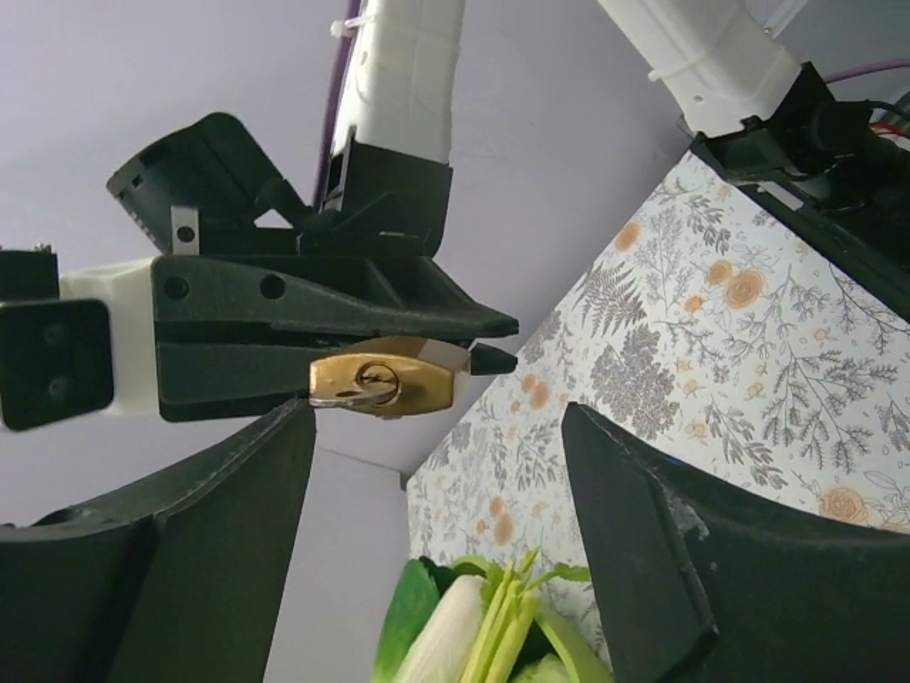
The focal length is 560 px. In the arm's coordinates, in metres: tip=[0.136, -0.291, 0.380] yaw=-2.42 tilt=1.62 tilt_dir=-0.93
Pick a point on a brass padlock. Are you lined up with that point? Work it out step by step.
Brass padlock: pixel (384, 376)
Spot straight below the gripper: right of the picture
Offset right in the picture ≈ 0.026 m (measured parallel to the ground, though from here the point appears left of the landing spot)
Offset up in the picture ≈ -0.020 m
Picture right, in the arm's axes = (cos(yaw), sin(yaw)) = (cos(-2.42), sin(-2.42)) = (-0.751, -0.661)
Picture up, in the arm's axes = (-sin(yaw), cos(yaw)) = (0.661, -0.751)
Move = offset right × picture right + offset up × picture up = 0.026 × (-0.751, -0.661) + (-0.020) × (0.661, -0.751) = (-0.033, -0.002) m
New position = tip + move = (0.136, -0.291) + (-0.033, -0.002) = (0.103, -0.293) m
Length of the move = √((-0.033)² + (-0.002)²) = 0.033 m
Lined up (within 0.02 m)? 0.033 ≥ 0.02, so no
